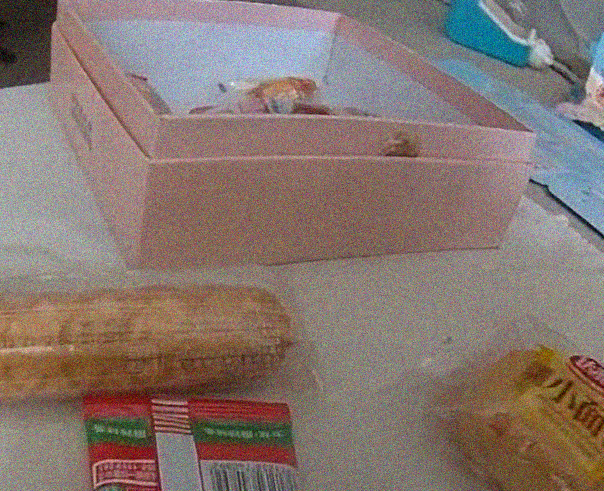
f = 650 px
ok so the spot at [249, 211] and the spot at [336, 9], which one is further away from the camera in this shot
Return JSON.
{"answer": "spot at [336, 9]"}
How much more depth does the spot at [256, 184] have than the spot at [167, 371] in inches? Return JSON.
{"answer_in": 2.4}
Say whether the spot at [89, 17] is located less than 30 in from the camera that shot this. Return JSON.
{"answer": true}
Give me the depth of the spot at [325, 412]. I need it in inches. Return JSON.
{"answer_in": 8.2}
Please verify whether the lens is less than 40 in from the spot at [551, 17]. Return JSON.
{"answer": false}
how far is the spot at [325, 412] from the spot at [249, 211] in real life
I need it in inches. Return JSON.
{"answer_in": 3.3}
